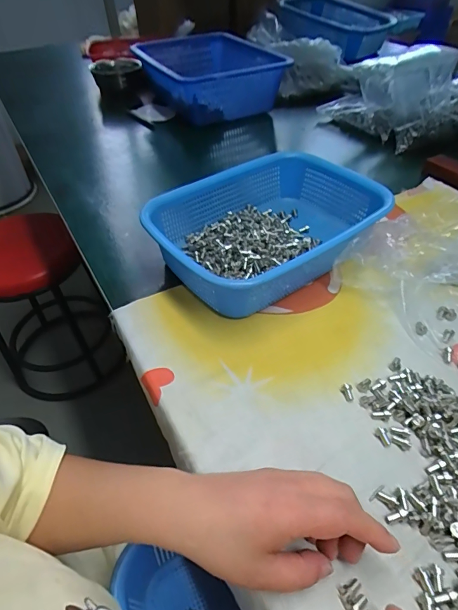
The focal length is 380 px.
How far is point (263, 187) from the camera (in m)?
0.453
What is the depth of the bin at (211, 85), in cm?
88.2
